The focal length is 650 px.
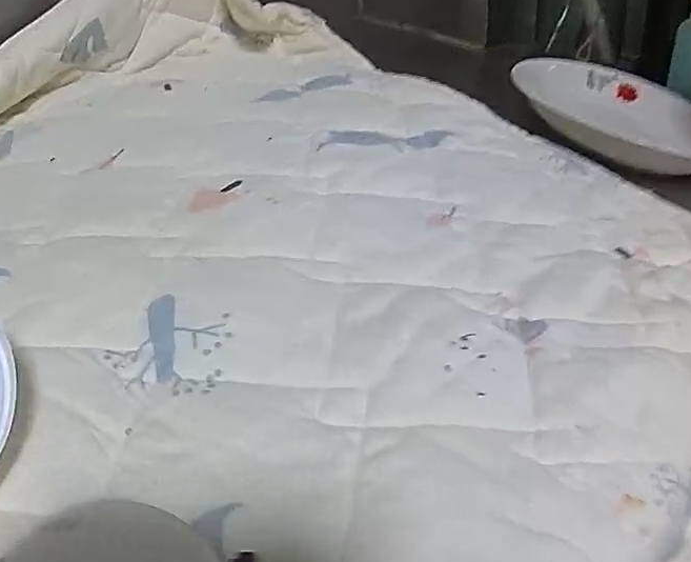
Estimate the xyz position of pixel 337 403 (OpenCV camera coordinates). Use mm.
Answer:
(-3, 42, 220)

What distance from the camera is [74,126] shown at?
0.418 m

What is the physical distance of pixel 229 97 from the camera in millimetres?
457

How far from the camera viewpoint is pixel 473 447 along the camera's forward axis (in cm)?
20.8

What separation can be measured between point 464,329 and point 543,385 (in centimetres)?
3.9

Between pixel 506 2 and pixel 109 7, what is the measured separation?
0.394m

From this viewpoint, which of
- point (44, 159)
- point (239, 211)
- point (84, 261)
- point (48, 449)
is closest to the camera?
point (48, 449)

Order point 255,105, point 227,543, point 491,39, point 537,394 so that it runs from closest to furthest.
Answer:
point 227,543
point 537,394
point 255,105
point 491,39

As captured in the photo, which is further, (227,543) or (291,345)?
(291,345)

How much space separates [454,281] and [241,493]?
138mm

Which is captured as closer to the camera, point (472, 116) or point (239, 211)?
point (239, 211)

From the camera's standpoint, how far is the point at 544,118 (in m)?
0.457

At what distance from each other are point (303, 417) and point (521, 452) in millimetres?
75

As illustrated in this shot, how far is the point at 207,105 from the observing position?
44.0cm

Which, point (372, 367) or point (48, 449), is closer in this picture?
point (48, 449)

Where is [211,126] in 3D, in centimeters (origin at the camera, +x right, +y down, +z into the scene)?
(-8.2, -10.2, 41.0)

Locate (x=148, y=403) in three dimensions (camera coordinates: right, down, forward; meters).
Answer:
(-0.068, 0.042, 0.214)

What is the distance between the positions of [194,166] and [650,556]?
11.82 inches

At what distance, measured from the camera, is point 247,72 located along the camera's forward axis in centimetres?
50.5

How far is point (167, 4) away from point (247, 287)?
355 mm

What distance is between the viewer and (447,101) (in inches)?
18.09

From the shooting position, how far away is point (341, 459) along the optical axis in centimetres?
20.1

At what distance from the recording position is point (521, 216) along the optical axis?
334mm
